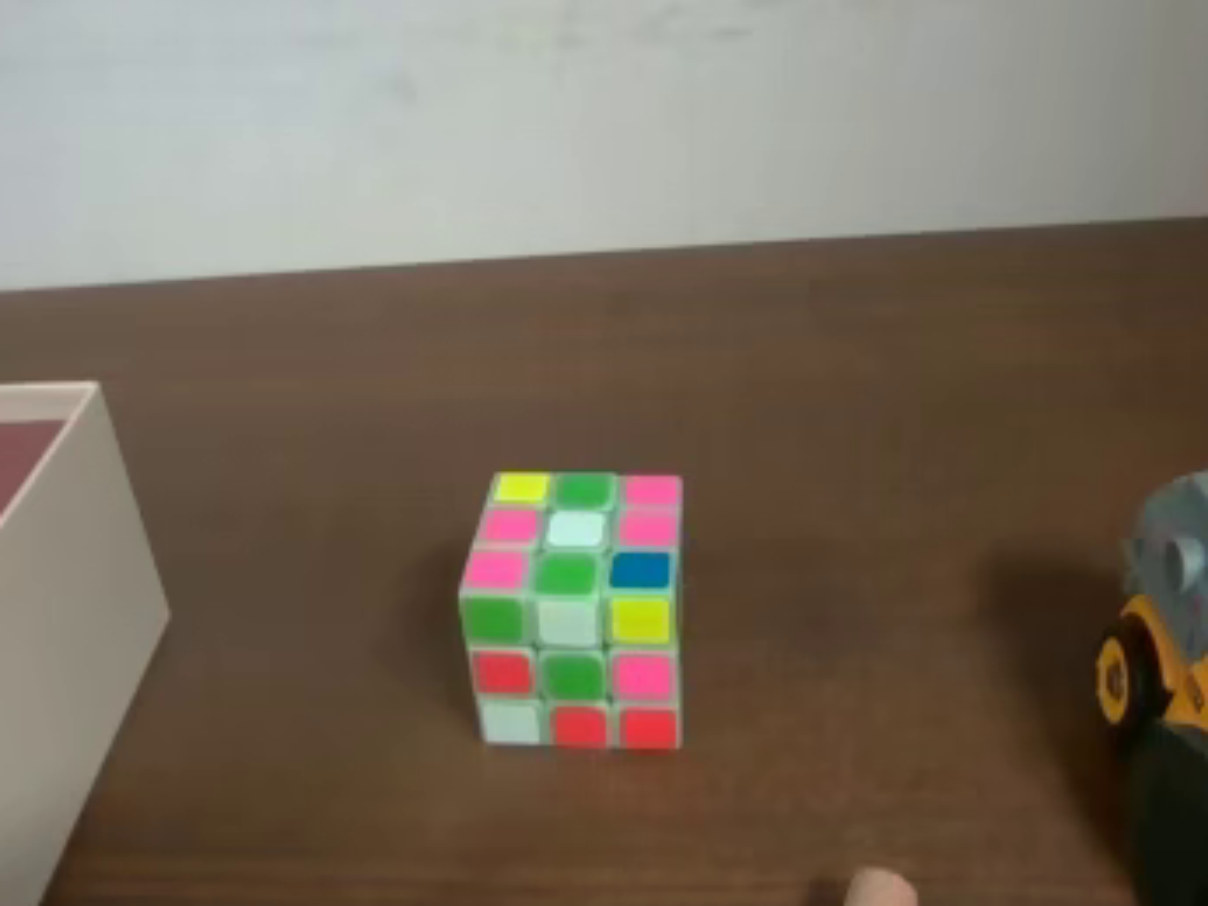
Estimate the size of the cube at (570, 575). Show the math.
True size ≈ 7.7 cm
Edges: (570, 473), (570, 746)
Size in pixels = 746 − 473 = 273 px
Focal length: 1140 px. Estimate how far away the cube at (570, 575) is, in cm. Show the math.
Distance = focal length × true size ÷ size in pixels = 1140 × 7.7 ÷ 273 = 32.2 cm
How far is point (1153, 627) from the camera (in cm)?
29.1
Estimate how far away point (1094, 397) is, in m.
0.460
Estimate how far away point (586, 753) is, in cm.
32.1
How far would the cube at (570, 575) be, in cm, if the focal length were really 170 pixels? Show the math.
Distance = focal length × true size ÷ size in pixels = 170 × 7.7 ÷ 273 = 4.8 cm
